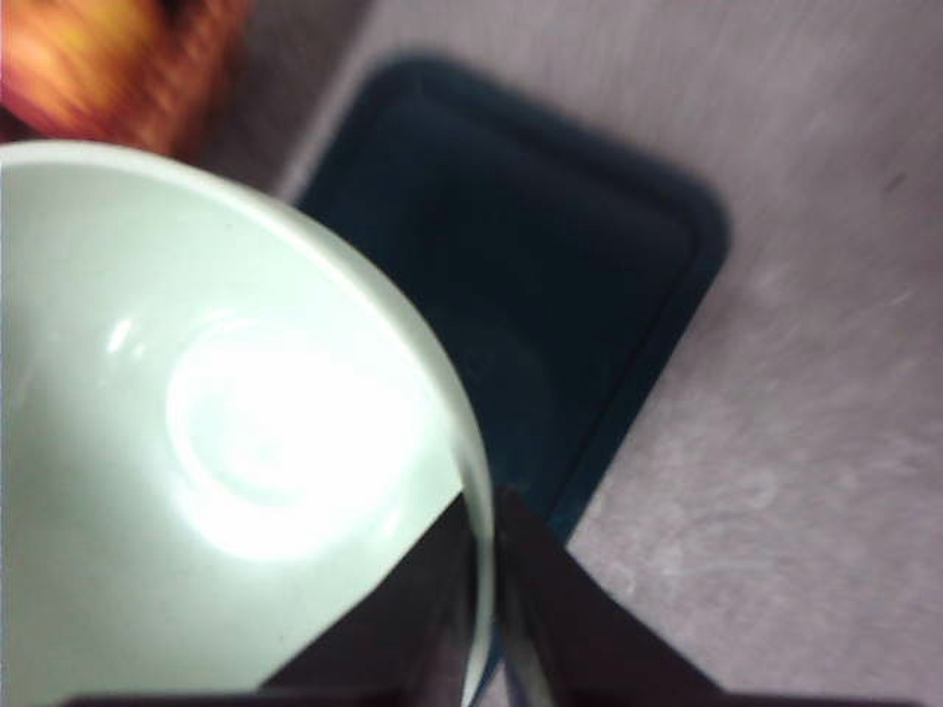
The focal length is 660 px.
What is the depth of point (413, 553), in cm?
9.9
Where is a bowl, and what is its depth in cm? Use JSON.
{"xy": [240, 427], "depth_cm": 15.9}
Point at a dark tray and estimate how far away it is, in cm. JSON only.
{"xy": [557, 257], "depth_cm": 25.2}
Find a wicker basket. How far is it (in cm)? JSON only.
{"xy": [181, 87], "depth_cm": 24.5}
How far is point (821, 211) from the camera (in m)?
0.244
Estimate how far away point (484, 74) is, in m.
0.258
